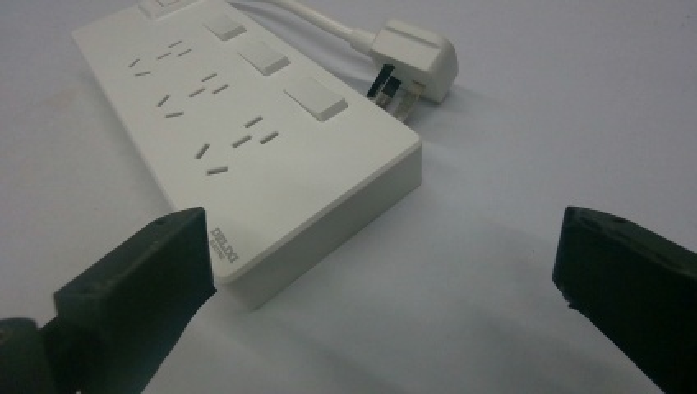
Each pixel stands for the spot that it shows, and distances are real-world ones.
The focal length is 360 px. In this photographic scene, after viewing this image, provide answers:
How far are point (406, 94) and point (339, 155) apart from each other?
0.180 ft

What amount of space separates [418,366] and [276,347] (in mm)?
45

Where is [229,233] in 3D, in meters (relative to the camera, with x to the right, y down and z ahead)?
(-0.038, 0.012, 0.115)

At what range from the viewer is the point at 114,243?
148 mm

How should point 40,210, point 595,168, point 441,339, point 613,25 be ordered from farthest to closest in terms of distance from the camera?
point 613,25, point 40,210, point 595,168, point 441,339

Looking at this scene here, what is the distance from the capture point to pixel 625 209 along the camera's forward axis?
13.1 centimetres

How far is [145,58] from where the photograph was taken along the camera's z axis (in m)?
0.188

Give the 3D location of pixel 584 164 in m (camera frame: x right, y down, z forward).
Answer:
(0.096, -0.013, 0.144)

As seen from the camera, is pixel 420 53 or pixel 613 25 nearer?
pixel 420 53

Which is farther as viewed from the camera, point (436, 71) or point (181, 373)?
point (436, 71)

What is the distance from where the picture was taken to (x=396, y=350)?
0.112 meters

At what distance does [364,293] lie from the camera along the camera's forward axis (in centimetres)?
12.4

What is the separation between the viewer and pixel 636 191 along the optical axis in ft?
0.442

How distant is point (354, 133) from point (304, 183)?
0.091 ft

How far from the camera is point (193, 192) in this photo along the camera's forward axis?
0.418ft

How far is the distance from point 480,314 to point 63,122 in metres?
0.240

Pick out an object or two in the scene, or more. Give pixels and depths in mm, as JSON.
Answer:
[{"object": "plug", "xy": [418, 64], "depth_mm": 147}]

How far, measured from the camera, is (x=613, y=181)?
0.454 feet
